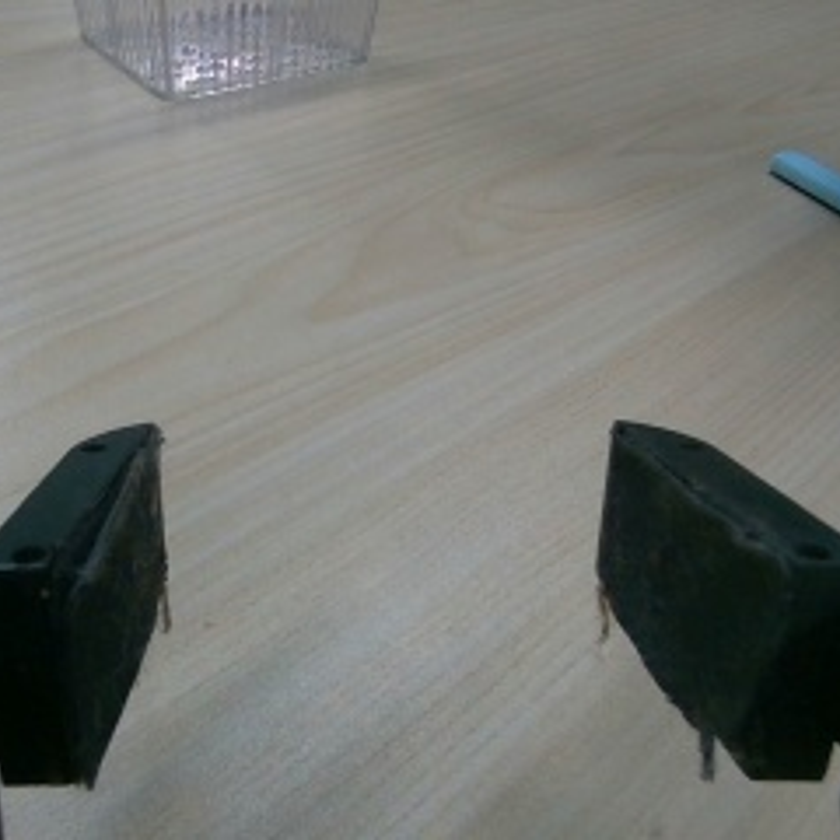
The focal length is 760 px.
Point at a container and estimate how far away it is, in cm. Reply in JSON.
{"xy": [197, 47], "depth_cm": 26.9}
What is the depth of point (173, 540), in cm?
14.1
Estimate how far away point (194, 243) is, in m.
0.213
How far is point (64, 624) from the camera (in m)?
0.066
